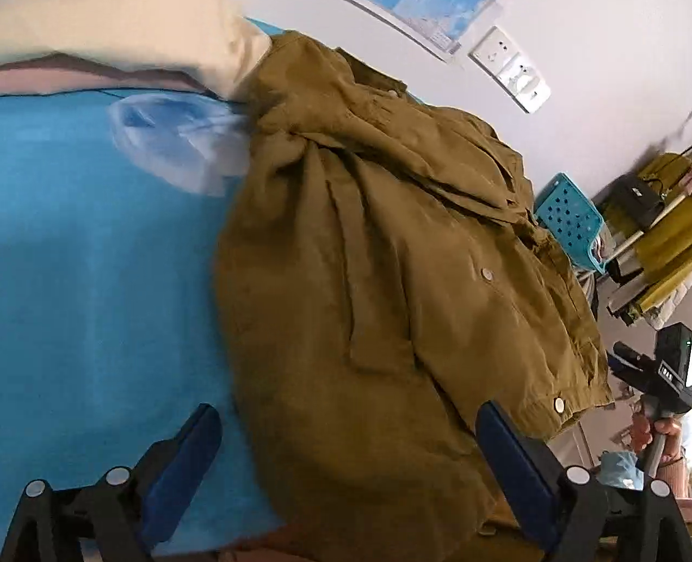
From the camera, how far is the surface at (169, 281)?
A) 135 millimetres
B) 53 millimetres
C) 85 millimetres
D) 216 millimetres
A
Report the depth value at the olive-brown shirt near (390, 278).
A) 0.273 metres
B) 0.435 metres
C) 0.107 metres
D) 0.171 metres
D
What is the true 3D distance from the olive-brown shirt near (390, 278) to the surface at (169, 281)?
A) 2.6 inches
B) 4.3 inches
B
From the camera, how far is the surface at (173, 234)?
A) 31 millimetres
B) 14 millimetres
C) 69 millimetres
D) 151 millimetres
D
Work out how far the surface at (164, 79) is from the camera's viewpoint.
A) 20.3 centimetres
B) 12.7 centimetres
A
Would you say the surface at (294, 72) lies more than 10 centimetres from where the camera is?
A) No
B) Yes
B
